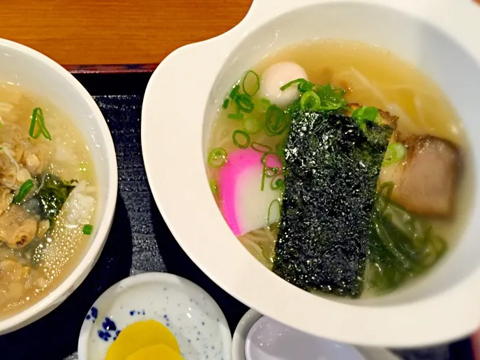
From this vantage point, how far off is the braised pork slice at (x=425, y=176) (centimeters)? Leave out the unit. 31.1
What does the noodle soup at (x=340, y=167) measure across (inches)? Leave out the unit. 5.2
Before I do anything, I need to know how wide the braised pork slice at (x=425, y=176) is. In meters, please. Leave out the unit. 0.040
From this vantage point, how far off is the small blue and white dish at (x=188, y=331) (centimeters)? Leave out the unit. 32.2
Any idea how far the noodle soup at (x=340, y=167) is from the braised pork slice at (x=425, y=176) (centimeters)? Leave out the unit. 5.3
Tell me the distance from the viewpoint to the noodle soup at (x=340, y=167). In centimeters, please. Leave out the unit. 29.0
